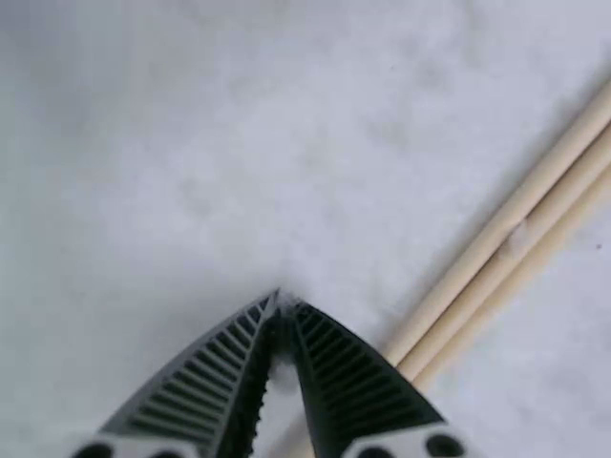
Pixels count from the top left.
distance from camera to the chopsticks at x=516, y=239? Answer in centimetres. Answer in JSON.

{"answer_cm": 11.3}

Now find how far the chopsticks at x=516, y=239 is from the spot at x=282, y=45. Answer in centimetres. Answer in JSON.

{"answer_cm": 7.7}

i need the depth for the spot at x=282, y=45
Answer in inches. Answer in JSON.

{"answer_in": 4.1}

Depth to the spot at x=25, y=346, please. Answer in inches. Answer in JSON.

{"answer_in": 5.2}

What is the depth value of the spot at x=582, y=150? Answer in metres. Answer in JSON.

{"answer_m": 0.106}

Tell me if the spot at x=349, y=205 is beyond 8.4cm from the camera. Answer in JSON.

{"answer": true}

